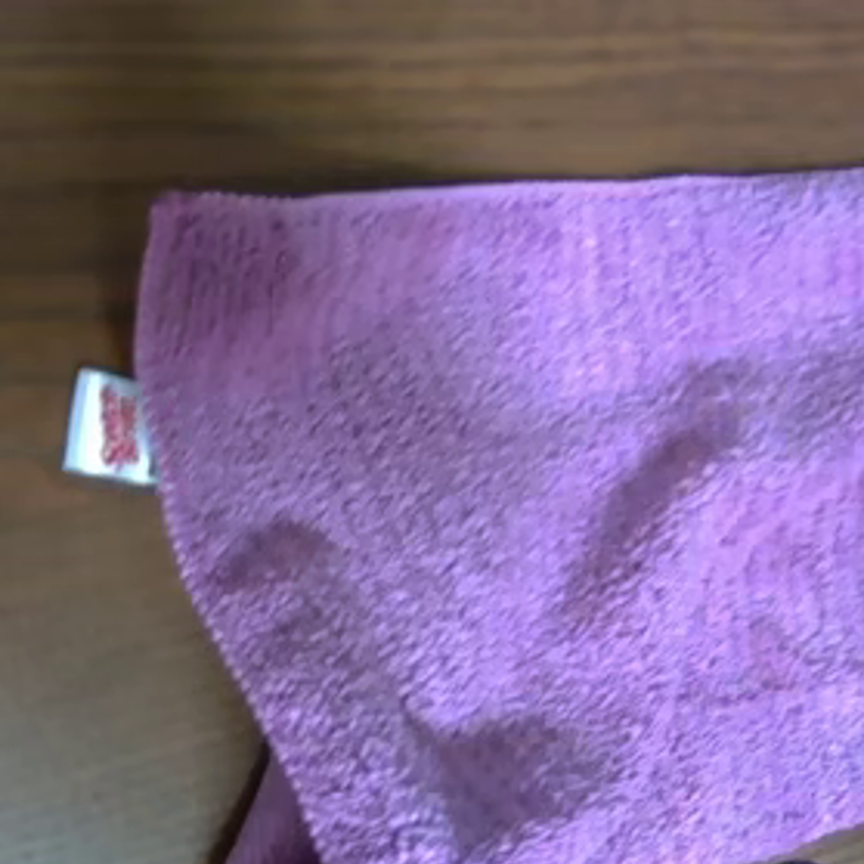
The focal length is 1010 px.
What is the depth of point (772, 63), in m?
0.26
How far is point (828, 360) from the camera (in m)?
0.26
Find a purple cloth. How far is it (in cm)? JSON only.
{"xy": [685, 552], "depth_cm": 23.3}
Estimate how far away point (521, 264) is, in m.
0.23
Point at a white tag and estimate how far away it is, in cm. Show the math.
Pixel: (109, 447)
Edges: (107, 477), (120, 379)
Apparent size = √((120 - 107)² + (477 - 379)²) = 99 px
Physical size ≈ 2.0 cm
Distance from the camera = focal length · physical size / apparent size = 1010 · 2.0 / 99 = 20.4 cm
